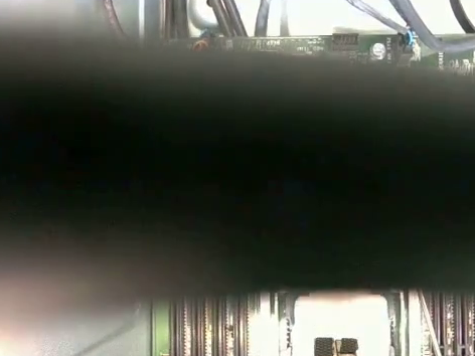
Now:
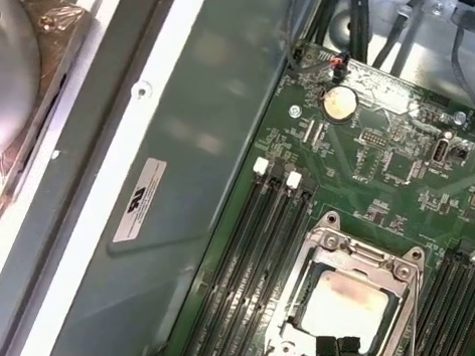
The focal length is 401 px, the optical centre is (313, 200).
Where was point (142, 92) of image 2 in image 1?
out of view
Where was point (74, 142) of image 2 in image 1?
out of view
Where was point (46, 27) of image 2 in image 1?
out of view
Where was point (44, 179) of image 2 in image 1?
out of view
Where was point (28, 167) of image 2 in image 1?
out of view
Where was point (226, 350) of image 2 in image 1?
out of view
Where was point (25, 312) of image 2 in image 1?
out of view
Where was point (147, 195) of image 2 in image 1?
out of view
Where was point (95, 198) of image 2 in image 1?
out of view
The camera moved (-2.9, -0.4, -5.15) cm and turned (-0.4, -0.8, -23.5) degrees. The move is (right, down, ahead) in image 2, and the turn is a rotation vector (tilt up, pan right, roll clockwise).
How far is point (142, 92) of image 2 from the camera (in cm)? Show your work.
Match in image 1: out of view, so can't triangulate
Depth by eye ≈ 9.6 cm
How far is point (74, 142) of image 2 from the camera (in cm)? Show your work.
Match in image 1: out of view, so can't triangulate
Depth by eye ≈ 9.5 cm
